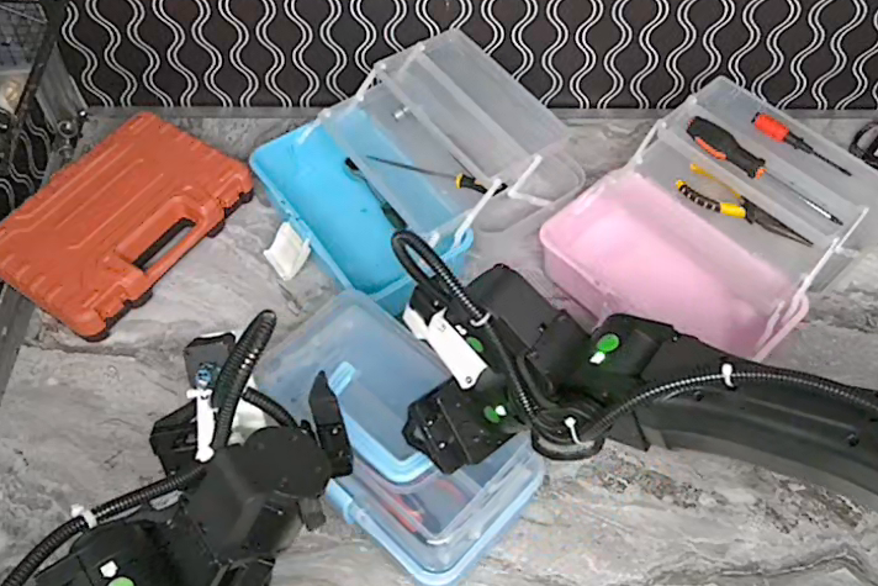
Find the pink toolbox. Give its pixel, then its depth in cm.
(723, 223), 102.2 cm
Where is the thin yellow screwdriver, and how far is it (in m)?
(461, 181), 1.046 m
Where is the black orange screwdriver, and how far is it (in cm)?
(720, 143), 102.7 cm
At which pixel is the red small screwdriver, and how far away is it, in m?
(776, 128), 1.046 m
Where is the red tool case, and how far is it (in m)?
(83, 248), 1.027 m
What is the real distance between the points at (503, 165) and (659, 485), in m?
0.37
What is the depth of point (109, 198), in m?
1.07
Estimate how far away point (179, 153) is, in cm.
111.3
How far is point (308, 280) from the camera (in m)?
1.05
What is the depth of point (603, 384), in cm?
59.9
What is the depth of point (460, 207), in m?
1.02
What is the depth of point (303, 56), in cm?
120.4
